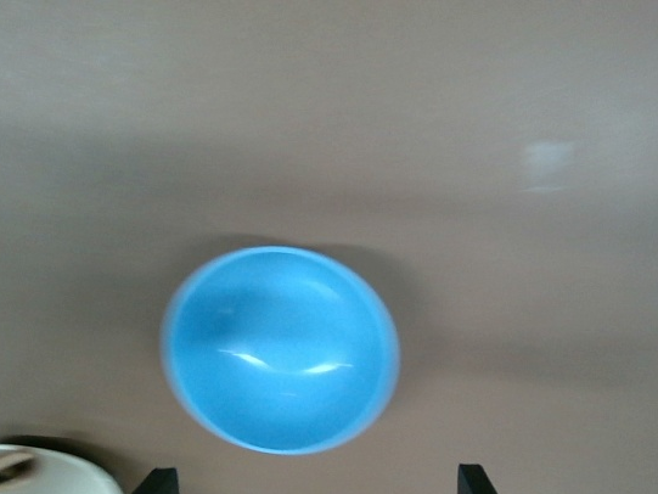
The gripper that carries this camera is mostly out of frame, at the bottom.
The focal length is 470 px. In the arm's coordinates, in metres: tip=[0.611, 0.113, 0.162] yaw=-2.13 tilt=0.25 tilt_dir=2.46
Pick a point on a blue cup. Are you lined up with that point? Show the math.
Blue cup: at (282, 353)
Where the gripper would land: (341, 313)
Offset right in the image: about -0.042 m
Offset up in the image: about -0.030 m
Image right, in the arm's axes = (cos(yaw), sin(yaw)) = (cos(-2.13), sin(-2.13)) = (-0.531, -0.848)
Image up, in the arm's axes = (-sin(yaw), cos(yaw)) = (0.848, -0.531)
Move = offset right * image right + offset up * image up = -0.042 * (-0.531, -0.848) + (-0.030) * (0.848, -0.531) = (-0.003, 0.052) m
New position = tip + move = (0.611, 0.113) + (-0.003, 0.052) = (0.608, 0.165) m
Distance to move = sqrt((-0.003)^2 + 0.052^2) = 0.052 m
Lined up (within 0.02 m)? 0.052 >= 0.02, so no
